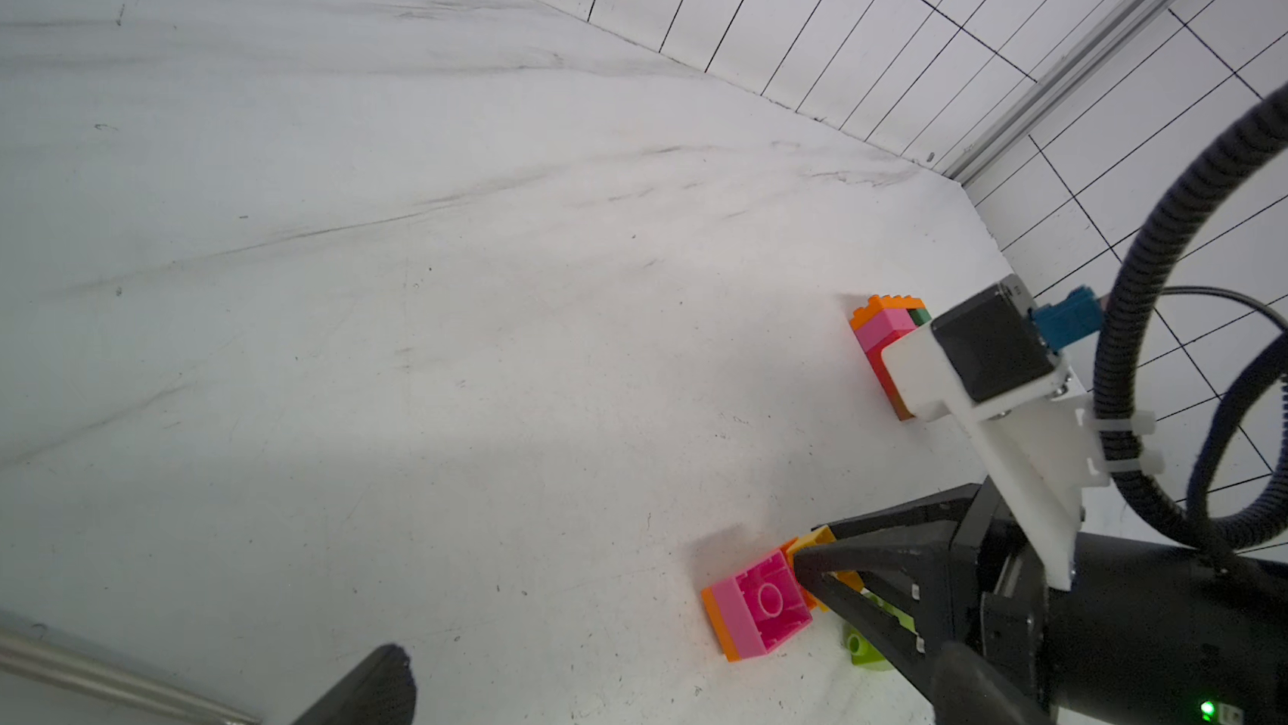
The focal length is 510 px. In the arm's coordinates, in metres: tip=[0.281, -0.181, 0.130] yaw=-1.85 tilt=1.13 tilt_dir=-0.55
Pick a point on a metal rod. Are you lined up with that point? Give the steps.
Metal rod: pixel (122, 684)
Going straight down, the gripper lands at: (510, 704)
Offset right in the picture ≈ -0.105 m
Offset up in the picture ≈ 0.002 m
Picture right, in the arm's axes = (cos(yaw), sin(yaw)) = (cos(-1.85), sin(-1.85)) = (-0.276, -0.961)
Picture up, in the arm's axes = (-sin(yaw), cos(yaw)) = (0.961, -0.276)
Move = offset right · picture right + offset up · picture up = -0.105 · (-0.276, -0.961) + 0.002 · (0.961, -0.276) = (0.031, 0.100) m
Goal = tip + move = (0.281, -0.181) + (0.031, 0.100) = (0.312, -0.081) m
Distance to move = √(0.031² + 0.100²) = 0.105 m
Lined up (within 0.02 m)? 0.105 ≥ 0.02, so no
